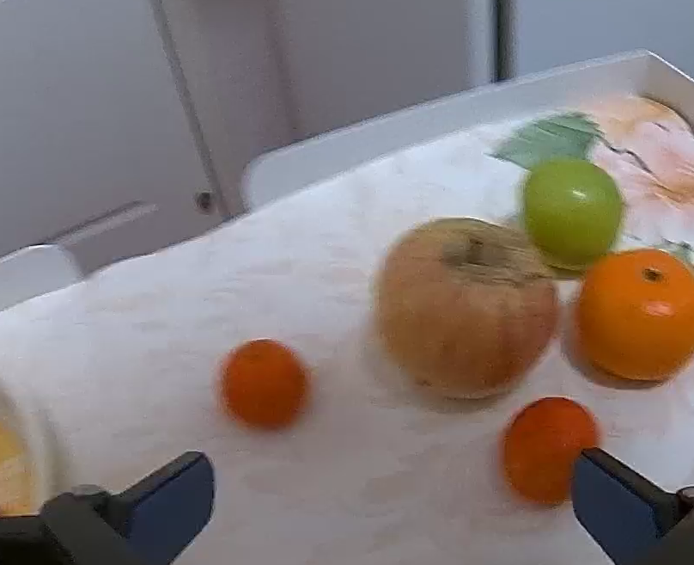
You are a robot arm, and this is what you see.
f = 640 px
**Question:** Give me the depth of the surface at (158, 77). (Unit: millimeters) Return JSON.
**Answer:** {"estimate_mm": 1138}

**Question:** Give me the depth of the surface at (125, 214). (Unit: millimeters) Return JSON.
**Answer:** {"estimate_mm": 1310}

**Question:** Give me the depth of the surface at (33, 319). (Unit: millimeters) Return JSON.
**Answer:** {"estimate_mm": 325}

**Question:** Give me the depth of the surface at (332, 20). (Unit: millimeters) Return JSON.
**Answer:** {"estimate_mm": 741}

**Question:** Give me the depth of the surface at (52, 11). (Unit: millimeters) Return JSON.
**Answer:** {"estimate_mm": 971}

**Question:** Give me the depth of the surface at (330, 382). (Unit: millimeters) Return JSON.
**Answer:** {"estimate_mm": 275}

